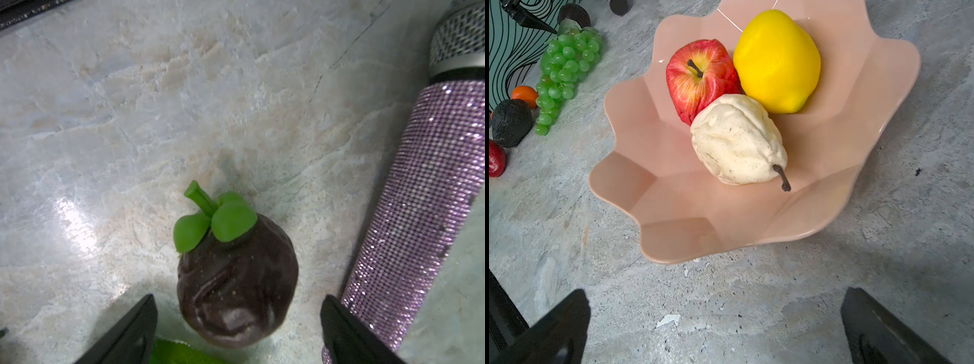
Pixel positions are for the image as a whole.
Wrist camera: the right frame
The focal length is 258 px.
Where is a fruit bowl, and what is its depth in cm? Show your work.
Position in the image: (694, 215)
Endpoints: (627, 214), (871, 24)
Span in the image = √((871 − 627)² + (214 − 24)²) = 309 px
Actual span ≈ 21.6 cm
Distance = focal length × actual span ÷ span in the image = 258 × 21.6 ÷ 309 = 18.0 cm
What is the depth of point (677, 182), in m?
0.23
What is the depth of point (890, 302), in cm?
15.1
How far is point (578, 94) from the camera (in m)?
0.45
